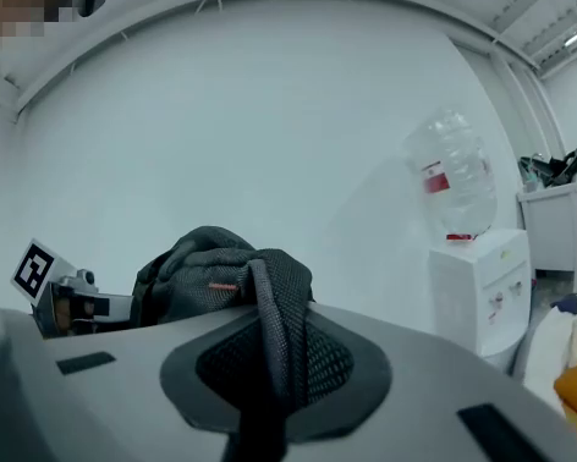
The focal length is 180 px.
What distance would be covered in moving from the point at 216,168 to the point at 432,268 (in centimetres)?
102.9

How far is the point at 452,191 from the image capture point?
49.6 cm

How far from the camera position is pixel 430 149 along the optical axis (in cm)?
53.4

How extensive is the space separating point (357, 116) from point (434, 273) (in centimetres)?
79.4

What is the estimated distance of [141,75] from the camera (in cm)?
66.9

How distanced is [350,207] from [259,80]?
2.428 ft

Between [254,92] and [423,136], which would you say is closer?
[423,136]

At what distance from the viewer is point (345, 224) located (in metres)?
0.73

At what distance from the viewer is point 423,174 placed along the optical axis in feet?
1.98

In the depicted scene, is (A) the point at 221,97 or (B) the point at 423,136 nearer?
(B) the point at 423,136

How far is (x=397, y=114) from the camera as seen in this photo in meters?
0.77

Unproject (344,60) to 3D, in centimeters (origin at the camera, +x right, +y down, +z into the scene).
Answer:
(31.5, -92.5, 75.4)

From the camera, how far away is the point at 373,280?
2.426ft

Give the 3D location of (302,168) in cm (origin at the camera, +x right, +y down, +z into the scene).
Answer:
(5.8, -25.6, 72.7)

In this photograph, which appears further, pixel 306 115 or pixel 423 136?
pixel 306 115

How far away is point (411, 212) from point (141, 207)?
1.21 meters

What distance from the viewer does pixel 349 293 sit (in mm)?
731
